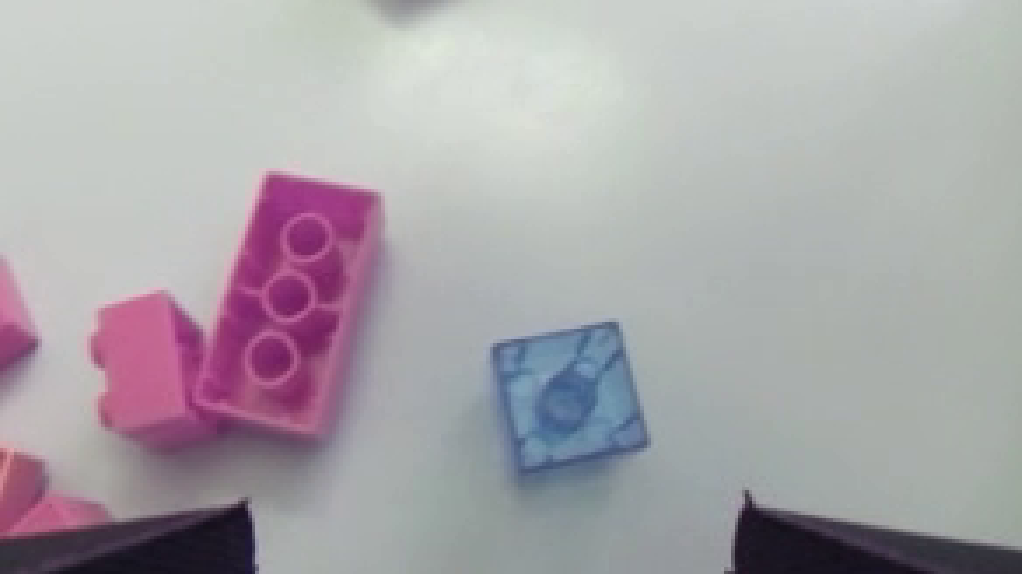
The small blue brick seen at (x=568, y=397) — how wide is it in reality, in cm? Leave out the unit.

3.1

Estimate how far from the lens the small blue brick seen at (x=568, y=397) is. (Unit: cm) Leave out the unit.

18.6

